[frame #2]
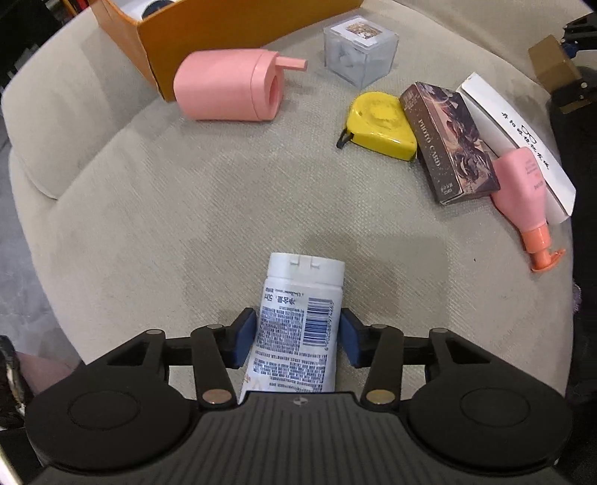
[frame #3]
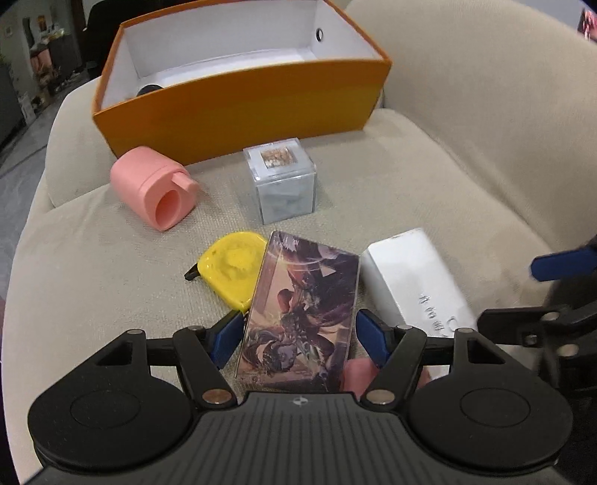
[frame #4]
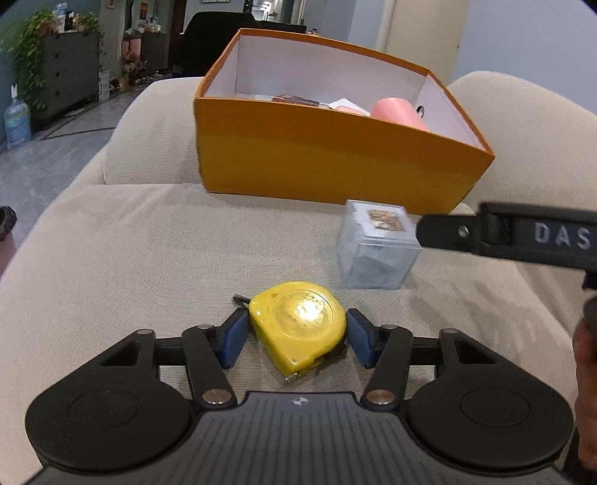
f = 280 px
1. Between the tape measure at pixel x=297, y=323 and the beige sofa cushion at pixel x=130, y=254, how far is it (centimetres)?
14.5 cm
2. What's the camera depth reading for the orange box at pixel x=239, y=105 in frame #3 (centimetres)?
24.0 cm
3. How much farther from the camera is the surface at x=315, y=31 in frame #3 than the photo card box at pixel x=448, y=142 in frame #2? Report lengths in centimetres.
20.0 cm
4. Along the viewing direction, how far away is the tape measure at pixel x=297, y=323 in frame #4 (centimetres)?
13.4 cm
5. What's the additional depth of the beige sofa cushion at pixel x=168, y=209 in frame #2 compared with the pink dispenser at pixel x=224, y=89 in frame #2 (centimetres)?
2.7 cm
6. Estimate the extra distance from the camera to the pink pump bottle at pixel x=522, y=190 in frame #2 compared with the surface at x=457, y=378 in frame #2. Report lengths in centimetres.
8.9 cm
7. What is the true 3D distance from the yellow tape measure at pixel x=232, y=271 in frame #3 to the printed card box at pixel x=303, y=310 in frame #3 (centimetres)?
7.0 cm
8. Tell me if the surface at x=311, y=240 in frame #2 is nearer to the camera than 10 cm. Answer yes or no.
No
